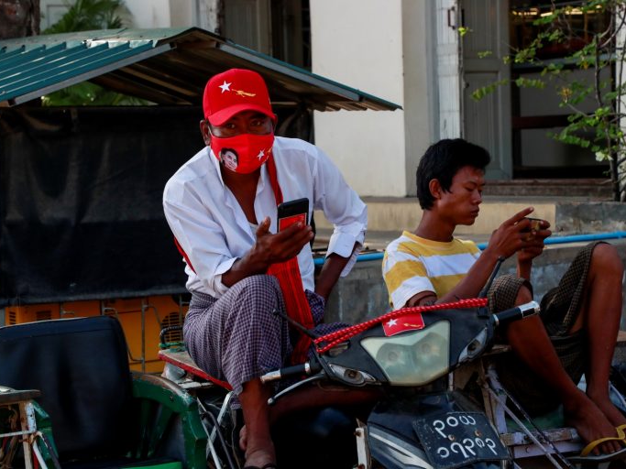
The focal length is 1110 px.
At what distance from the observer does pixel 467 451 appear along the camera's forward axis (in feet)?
11.0

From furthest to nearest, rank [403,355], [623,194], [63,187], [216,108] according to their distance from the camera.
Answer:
1. [623,194]
2. [63,187]
3. [216,108]
4. [403,355]

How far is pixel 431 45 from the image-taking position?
10637mm

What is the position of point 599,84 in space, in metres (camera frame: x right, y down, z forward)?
(2.21, -1.15, 8.56)

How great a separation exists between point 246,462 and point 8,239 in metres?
3.54

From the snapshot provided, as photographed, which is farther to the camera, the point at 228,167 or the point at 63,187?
the point at 63,187

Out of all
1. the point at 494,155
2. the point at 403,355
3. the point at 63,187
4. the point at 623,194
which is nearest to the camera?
the point at 403,355

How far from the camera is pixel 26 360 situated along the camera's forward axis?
4.39 m

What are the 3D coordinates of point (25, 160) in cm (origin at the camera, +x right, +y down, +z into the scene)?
(-176, -45, 676)

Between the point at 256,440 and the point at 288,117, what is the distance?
405 centimetres

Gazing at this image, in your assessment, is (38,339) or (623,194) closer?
(38,339)

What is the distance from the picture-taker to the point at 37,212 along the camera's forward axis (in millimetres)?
6791

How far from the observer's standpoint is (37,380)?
4394 millimetres

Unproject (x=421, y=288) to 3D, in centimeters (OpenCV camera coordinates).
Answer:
(41, 20, 417)

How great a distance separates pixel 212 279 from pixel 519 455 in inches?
49.5

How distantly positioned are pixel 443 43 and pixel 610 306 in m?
6.78

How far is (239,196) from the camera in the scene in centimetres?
432

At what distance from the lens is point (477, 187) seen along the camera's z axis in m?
4.39

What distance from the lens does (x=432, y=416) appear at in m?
3.49

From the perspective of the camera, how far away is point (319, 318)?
4.30 meters

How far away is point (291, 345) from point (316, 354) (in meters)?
0.50

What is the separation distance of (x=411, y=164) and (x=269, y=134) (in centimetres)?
672

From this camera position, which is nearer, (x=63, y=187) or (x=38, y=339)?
(x=38, y=339)
